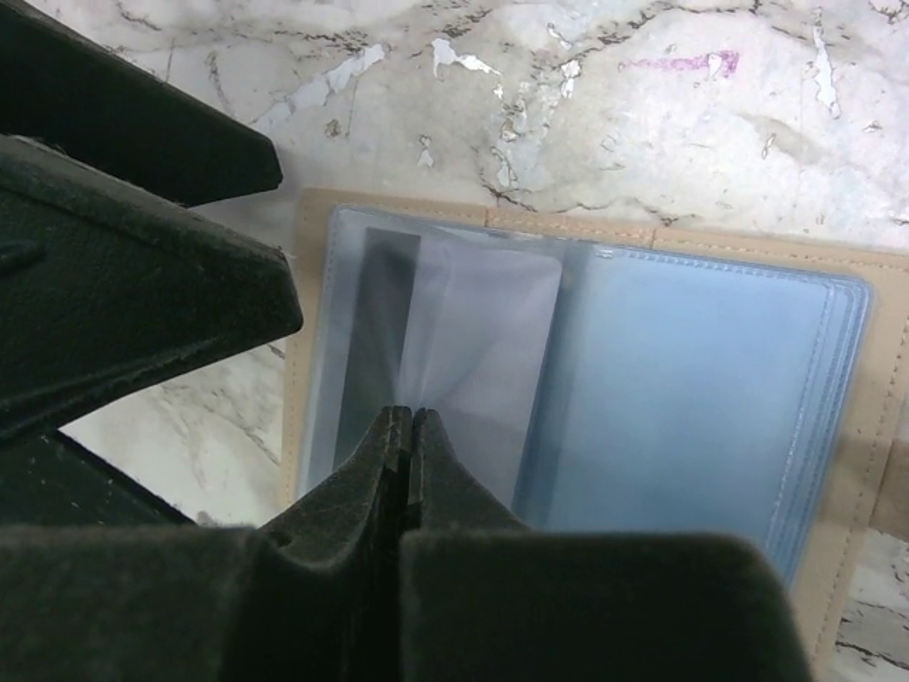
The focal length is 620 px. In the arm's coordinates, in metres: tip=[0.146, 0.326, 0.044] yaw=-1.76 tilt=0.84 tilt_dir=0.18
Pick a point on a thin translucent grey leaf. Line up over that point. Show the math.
Thin translucent grey leaf: pixel (486, 343)
Going straight down, the gripper lands at: (460, 400)
Error right in the image ≈ 0.013 m
Error up in the image ≈ 0.018 m
Image right, in the arm's axes = (cos(yaw), sin(yaw)) = (cos(-1.76), sin(-1.76)) = (-0.188, -0.982)
Image up, in the arm's axes = (-sin(yaw), cos(yaw)) = (0.982, -0.188)
Move = error right × image right + error up × image up = 0.013 × (-0.188, -0.982) + 0.018 × (0.982, -0.188) = (0.015, -0.016) m
Goal = tip + move = (0.146, 0.326) + (0.015, -0.016) = (0.161, 0.310) m
Distance to move = √(0.015² + (-0.016)²) = 0.022 m
Lined up to begin with (within 0.02 m)? 0.022 ≥ 0.02, so no
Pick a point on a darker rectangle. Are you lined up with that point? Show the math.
Darker rectangle: pixel (378, 334)
Going straight down, the gripper lands at: (460, 400)
Error right in the image ≈ -0.015 m
Error up in the image ≈ 0.020 m
Image right, in the arm's axes = (cos(yaw), sin(yaw)) = (cos(-1.76), sin(-1.76)) = (-0.188, -0.982)
Image up, in the arm's axes = (-sin(yaw), cos(yaw)) = (0.982, -0.188)
Move = error right × image right + error up × image up = -0.015 × (-0.188, -0.982) + 0.020 × (0.982, -0.188) = (0.022, 0.011) m
Goal = tip + move = (0.146, 0.326) + (0.022, 0.011) = (0.168, 0.337) m
Distance to move = √(0.022² + 0.011²) = 0.025 m
Lined up (within 0.02 m)? 0.025 ≥ 0.02, so no
